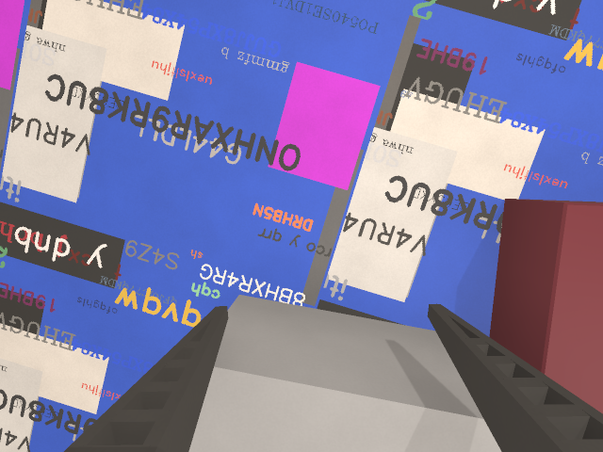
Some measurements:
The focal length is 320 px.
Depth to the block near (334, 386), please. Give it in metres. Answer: 0.101 m
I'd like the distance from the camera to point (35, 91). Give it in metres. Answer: 0.157 m
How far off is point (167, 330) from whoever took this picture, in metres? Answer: 0.168 m
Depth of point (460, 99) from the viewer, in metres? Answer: 0.146 m
